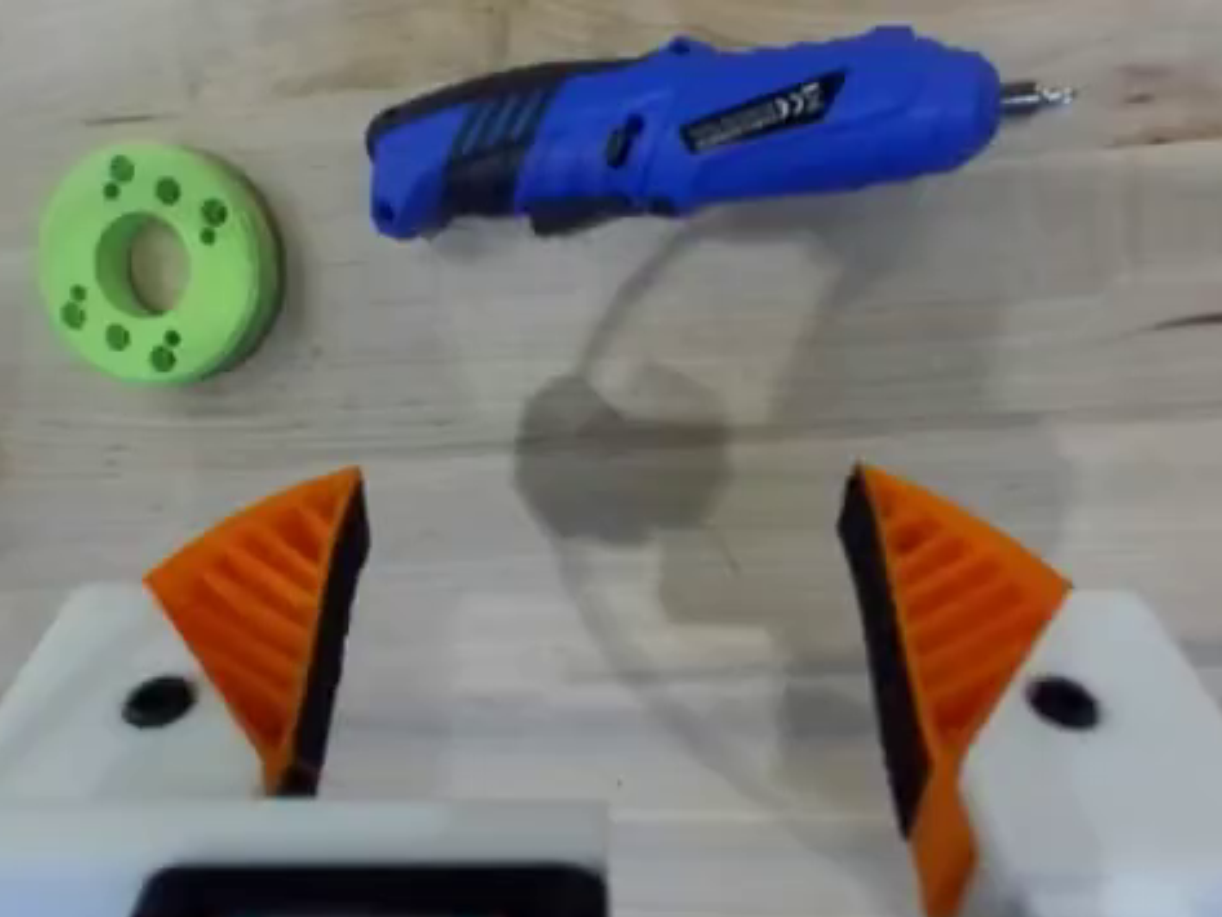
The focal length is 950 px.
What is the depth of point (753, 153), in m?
0.287
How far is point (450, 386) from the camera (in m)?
0.357
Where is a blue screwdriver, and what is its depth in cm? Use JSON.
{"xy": [567, 143], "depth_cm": 29.9}
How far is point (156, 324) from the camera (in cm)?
34.8
